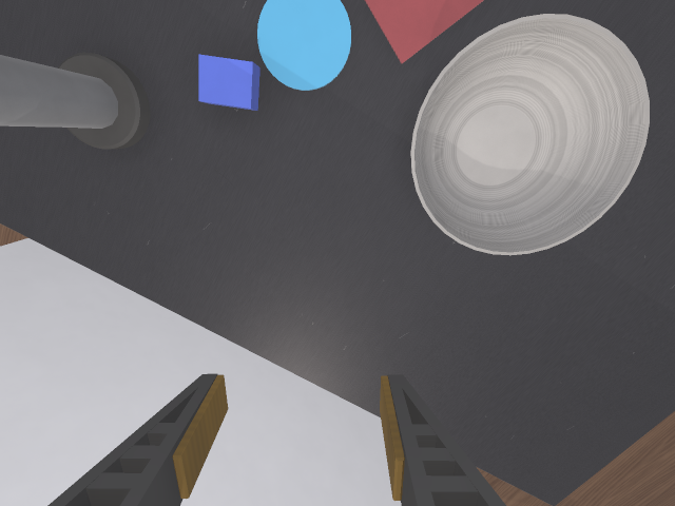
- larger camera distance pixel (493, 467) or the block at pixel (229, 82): pixel (493, 467)
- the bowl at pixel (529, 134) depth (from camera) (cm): 33.1
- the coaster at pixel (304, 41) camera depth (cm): 31.5
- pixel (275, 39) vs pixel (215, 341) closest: pixel (275, 39)
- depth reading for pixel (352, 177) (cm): 35.8
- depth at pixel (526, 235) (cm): 32.4
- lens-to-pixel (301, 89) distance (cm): 32.8
